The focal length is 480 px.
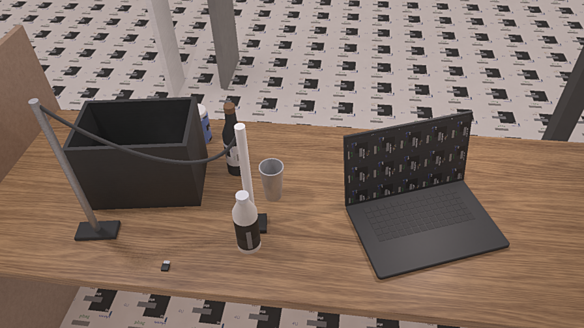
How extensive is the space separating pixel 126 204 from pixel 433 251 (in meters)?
0.803

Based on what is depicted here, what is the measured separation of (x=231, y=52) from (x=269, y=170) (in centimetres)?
167.8

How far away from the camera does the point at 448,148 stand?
1.247 meters

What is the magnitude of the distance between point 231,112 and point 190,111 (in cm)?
10.7

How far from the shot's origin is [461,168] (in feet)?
4.248

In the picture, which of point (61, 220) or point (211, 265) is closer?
point (211, 265)

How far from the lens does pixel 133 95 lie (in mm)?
2749

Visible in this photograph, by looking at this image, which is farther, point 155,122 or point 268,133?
point 268,133

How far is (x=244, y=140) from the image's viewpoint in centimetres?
102.3

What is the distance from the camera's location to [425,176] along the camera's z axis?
127.7cm

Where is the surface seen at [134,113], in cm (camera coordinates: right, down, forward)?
(-43.1, -13.8, 130.2)

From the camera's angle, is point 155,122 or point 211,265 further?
point 155,122

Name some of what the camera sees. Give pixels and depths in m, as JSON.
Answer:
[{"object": "bottle", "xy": [246, 224], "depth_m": 1.093}, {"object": "cup", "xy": [272, 181], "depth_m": 1.229}, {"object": "laptop", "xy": [416, 196], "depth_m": 1.281}]

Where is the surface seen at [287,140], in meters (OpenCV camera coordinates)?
(-0.013, -0.072, 1.476)

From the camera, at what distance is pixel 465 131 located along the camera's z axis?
1.233 meters

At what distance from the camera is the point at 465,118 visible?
1213mm

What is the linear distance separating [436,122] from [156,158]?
686 mm

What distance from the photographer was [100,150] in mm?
1141
